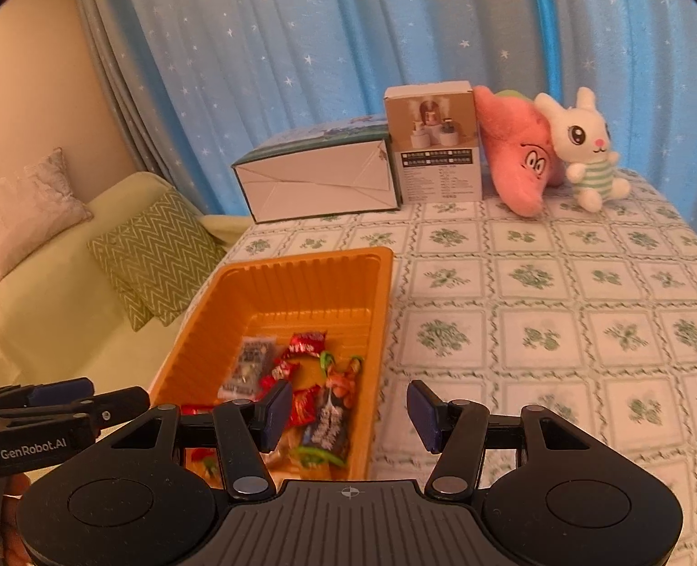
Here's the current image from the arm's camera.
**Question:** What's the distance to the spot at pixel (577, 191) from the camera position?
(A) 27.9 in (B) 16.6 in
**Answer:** B

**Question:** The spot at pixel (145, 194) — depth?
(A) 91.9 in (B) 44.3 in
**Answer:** B

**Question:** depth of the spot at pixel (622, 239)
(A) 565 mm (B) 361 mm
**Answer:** B

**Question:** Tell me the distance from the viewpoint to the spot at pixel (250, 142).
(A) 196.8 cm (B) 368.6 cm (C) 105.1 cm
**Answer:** C

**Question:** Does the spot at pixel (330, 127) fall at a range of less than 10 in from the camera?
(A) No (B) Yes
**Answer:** A

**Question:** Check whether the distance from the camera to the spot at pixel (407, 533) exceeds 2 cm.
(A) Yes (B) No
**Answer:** A

